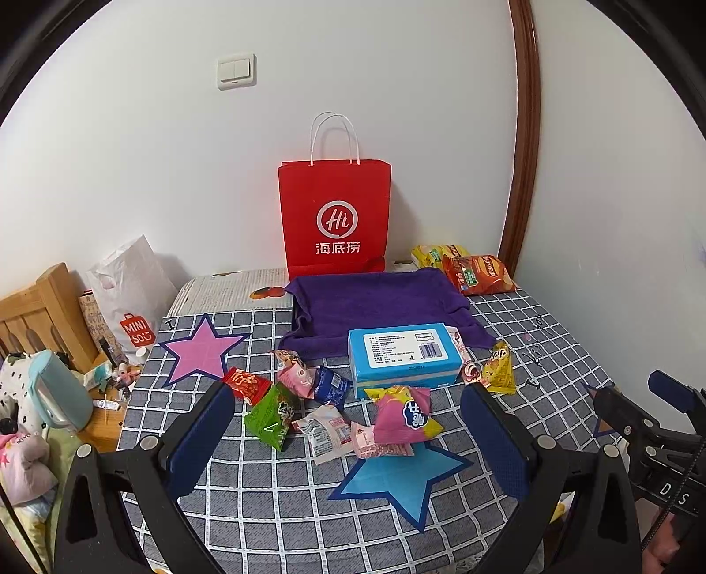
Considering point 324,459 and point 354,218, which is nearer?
point 324,459

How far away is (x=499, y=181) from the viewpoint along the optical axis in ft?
2.190

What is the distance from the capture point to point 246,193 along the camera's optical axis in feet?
1.875

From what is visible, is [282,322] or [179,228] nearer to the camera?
[282,322]

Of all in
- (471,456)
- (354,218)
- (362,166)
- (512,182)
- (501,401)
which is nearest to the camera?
(471,456)

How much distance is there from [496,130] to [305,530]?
0.952 meters

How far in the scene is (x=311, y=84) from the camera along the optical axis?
1.480ft

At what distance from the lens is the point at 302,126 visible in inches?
20.00

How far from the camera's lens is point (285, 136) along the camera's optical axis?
515 mm

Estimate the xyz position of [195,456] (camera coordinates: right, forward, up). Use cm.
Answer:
(-4.9, 6.7, -4.8)

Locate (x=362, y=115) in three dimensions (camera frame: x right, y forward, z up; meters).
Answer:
(0.035, 0.517, 0.443)

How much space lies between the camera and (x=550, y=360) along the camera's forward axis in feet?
1.342

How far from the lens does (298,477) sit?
26.5cm

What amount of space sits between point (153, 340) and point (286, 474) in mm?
515

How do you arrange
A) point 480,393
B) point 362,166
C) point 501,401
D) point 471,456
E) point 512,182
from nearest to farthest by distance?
point 480,393, point 471,456, point 501,401, point 362,166, point 512,182

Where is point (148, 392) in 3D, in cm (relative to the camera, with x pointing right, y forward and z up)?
(-32.3, 33.9, -14.0)

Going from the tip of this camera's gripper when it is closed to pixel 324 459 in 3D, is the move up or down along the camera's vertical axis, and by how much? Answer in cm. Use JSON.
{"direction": "down", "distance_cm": 14.5}

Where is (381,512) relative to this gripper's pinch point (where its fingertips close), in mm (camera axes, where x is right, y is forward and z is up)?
(37, 102, -190)

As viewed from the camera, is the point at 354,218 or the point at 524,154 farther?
the point at 524,154

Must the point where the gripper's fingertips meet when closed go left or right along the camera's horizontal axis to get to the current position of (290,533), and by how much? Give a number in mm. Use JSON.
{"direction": "left", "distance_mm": 61}

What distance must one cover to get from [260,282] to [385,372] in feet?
1.349

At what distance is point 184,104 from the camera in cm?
40.4

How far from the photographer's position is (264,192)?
1.909ft

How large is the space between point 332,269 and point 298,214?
0.148 metres

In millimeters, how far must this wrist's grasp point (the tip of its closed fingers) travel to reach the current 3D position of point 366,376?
223

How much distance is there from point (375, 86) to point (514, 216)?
1.860ft

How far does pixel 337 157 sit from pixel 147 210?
50.0 cm
